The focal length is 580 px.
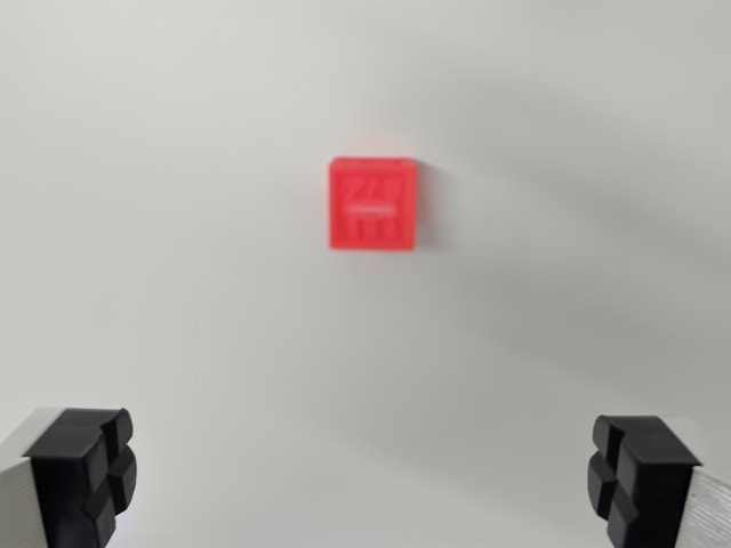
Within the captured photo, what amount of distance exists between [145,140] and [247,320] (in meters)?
0.14

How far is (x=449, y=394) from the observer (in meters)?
0.45

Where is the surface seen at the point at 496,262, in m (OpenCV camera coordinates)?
(0.088, -0.010, 0.419)

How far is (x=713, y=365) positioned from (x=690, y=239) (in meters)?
0.10

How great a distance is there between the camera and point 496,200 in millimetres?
407

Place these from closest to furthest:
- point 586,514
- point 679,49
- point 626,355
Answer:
point 679,49 → point 626,355 → point 586,514

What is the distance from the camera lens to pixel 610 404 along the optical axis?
0.45 m

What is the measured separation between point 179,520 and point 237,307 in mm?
193

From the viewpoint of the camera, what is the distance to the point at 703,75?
384mm

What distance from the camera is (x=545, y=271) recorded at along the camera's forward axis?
42.0cm

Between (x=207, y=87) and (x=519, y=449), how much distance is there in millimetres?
354

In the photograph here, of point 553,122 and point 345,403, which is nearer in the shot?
point 553,122

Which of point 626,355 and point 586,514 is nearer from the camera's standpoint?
point 626,355

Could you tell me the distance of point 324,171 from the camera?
1.320 ft

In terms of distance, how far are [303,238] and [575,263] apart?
197 mm

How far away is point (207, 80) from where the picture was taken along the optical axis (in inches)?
15.22

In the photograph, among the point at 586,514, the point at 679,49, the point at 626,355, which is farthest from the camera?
the point at 586,514

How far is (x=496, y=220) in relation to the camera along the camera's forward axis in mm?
411

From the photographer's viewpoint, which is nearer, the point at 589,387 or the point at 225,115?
the point at 225,115

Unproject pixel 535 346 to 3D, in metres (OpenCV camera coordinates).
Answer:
(0.121, 0.053, 0.436)

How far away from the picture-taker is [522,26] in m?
0.38

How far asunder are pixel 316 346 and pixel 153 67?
22.3 cm

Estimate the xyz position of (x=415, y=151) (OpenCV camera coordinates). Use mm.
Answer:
(28, -86, 398)
